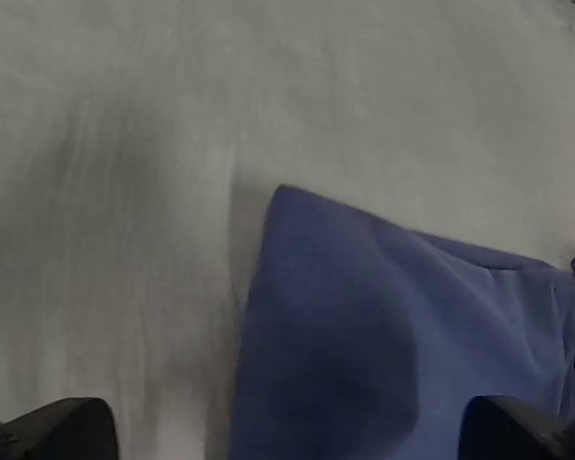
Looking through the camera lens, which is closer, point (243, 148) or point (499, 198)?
point (243, 148)

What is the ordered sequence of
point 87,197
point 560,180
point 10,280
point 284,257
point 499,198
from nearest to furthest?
point 10,280
point 87,197
point 284,257
point 499,198
point 560,180

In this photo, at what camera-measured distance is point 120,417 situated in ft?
0.362

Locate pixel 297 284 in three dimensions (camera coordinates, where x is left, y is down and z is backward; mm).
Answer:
(-4, 20, -146)

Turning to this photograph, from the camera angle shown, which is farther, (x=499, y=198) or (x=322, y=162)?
(x=499, y=198)

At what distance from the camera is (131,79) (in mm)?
153

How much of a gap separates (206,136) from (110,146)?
1.56 inches

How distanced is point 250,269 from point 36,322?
7.7 cm

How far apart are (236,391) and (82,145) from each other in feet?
0.334

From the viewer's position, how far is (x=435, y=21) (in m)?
0.312

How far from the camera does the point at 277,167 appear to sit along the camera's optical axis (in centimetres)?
17.3

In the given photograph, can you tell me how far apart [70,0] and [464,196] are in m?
0.240

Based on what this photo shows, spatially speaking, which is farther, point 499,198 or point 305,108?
point 499,198

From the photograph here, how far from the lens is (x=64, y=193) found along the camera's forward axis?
0.125m

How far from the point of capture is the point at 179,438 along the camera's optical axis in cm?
11.6

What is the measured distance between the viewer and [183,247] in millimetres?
140

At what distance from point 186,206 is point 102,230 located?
32 mm

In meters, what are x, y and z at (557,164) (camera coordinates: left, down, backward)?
(-0.263, -0.062, -0.340)

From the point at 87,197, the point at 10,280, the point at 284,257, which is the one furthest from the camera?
the point at 284,257

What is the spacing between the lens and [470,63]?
31.5 cm

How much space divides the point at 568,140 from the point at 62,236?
479 millimetres

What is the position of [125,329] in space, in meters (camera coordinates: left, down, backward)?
(0.051, 0.032, -0.121)

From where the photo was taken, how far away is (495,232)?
0.241 metres
